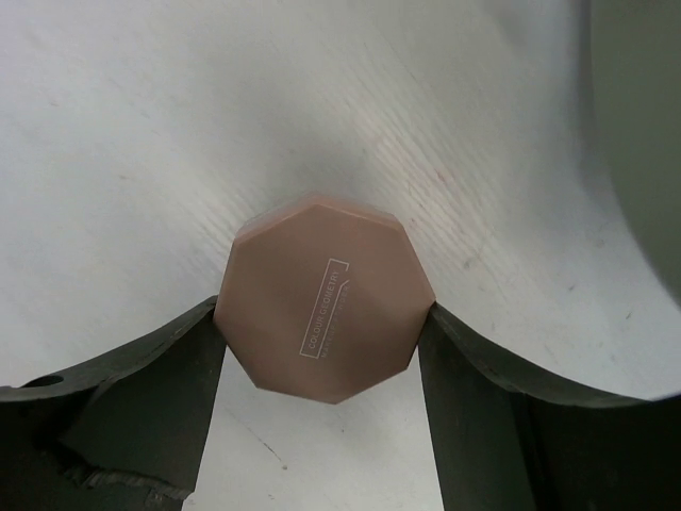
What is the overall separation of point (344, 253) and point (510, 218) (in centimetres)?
9.0

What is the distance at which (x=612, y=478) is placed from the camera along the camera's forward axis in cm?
5.0

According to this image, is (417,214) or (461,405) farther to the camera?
(417,214)

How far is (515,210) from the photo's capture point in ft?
0.573

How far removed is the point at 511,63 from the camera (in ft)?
0.530

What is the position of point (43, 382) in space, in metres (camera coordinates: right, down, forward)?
(-0.054, 0.022, 0.075)

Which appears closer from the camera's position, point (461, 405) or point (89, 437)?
point (89, 437)

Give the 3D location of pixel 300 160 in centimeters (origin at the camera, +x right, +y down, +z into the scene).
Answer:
(-1.6, -4.1, 17.0)

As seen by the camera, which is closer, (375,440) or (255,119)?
(255,119)

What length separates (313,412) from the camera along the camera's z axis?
196 mm

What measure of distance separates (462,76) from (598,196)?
0.250 feet

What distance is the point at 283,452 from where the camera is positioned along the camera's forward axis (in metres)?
0.202

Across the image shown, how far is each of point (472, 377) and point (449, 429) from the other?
2.6cm

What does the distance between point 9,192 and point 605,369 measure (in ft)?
0.902

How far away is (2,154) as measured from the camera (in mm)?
170

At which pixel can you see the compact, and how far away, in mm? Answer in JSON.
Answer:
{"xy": [325, 311], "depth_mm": 126}

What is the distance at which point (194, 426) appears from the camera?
11.3 centimetres

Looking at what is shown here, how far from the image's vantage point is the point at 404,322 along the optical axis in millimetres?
131
